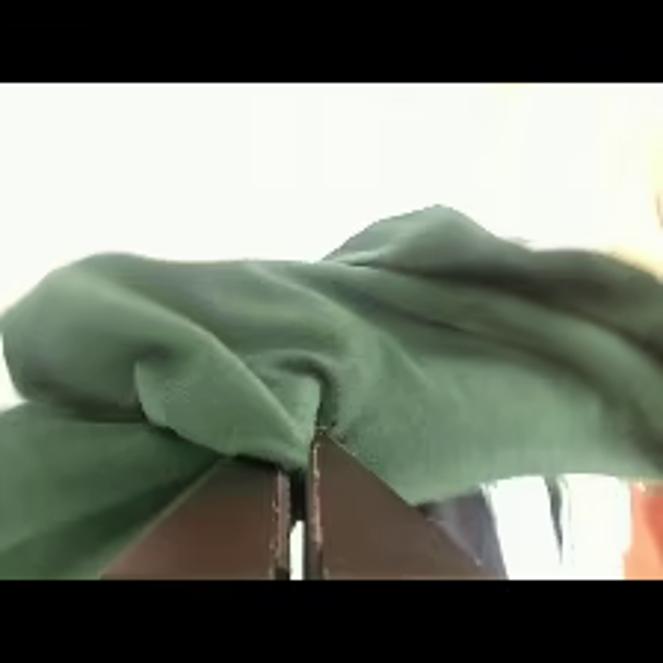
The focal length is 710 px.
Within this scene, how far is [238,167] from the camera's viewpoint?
0.635 metres

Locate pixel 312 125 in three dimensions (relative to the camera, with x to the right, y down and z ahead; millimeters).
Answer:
(3, -225, 734)

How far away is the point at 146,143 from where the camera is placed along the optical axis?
1.826 feet

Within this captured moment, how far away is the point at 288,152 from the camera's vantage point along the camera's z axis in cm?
69.8

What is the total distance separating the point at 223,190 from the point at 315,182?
0.132 m

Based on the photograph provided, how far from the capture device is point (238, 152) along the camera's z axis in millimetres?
636

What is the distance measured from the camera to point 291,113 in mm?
707

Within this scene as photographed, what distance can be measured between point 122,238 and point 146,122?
0.097m

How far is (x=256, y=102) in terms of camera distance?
0.661m

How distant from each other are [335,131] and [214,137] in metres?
0.201

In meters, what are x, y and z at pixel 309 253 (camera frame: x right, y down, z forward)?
(0.000, -0.088, 0.691)

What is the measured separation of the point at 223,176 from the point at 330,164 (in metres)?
0.162

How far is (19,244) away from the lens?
1.510ft

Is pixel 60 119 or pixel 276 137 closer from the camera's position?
pixel 60 119

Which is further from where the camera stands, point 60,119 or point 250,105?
point 250,105

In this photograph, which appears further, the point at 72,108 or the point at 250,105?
the point at 250,105

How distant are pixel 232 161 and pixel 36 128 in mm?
194

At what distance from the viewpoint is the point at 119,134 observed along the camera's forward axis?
0.527 m

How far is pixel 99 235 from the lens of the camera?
50.8 cm

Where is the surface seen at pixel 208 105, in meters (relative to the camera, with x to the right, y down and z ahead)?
(-0.085, -0.203, 0.607)

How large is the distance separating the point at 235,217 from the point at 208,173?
0.144 feet
